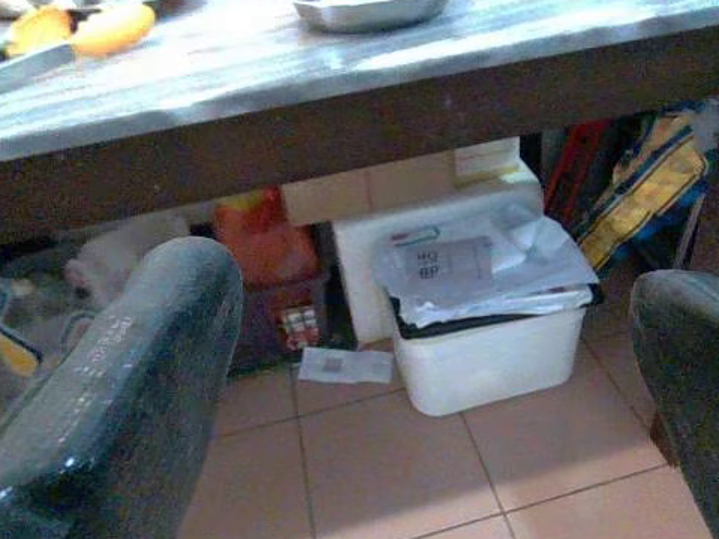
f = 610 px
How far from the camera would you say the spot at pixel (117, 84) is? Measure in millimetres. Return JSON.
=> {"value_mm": 475}
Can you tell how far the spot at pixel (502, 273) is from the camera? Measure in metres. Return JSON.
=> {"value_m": 0.923}
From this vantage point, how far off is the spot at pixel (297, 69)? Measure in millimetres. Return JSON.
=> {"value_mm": 444}
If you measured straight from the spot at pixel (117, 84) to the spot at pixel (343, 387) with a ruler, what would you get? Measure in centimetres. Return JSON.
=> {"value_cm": 77.5}
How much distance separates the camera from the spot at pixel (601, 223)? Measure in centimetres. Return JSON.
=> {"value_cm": 102.0}
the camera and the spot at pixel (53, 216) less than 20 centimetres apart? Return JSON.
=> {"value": false}
